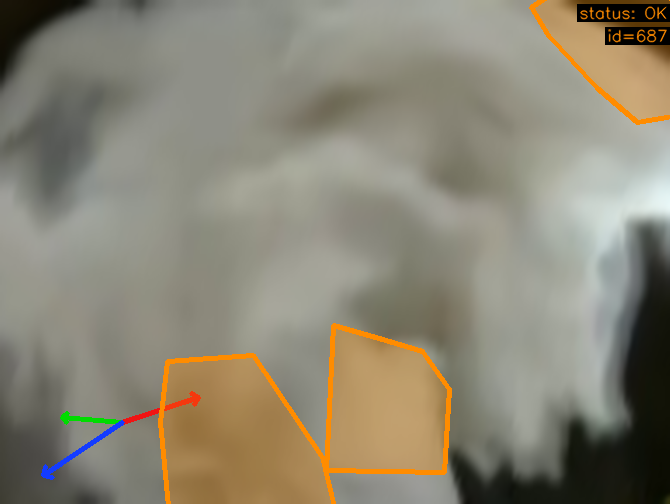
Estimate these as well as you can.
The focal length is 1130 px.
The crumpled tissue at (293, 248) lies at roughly 9.0 centimeters from the camera.
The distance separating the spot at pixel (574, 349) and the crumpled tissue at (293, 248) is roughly 2.5 centimeters.
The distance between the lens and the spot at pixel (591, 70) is 9.7 centimeters.
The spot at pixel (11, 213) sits 9.5 centimeters from the camera.
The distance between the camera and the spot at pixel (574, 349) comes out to 9.5 centimeters.
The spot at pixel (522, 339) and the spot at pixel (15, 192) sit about 4.4 centimeters from each other.
